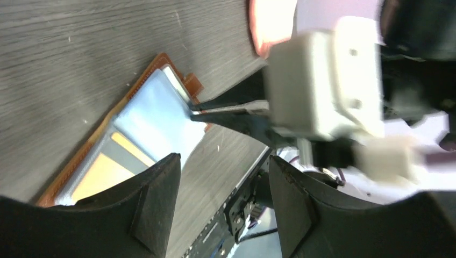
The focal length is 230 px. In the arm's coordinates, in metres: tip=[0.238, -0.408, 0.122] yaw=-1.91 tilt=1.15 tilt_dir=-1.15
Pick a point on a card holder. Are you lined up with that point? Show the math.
Card holder: at (193, 87)
Going straight down, the gripper lands at: (137, 141)
Offset right in the picture: about 0.080 m
Offset up in the picture: about 0.044 m
Picture right, in the arm's axes = (cos(yaw), sin(yaw)) = (cos(-1.91), sin(-1.91)) = (-0.333, -0.943)
Picture up, in the arm's axes = (-sin(yaw), cos(yaw)) = (0.943, -0.333)
Move = offset right * picture right + offset up * picture up = 0.080 * (-0.333, -0.943) + 0.044 * (0.943, -0.333) = (0.015, -0.090) m
Goal = tip + move = (0.238, -0.408) + (0.015, -0.090) = (0.253, -0.498) m
Distance to move = sqrt(0.015^2 + (-0.090)^2) = 0.091 m
Lined up (within 0.02 m)? 0.091 >= 0.02, so no
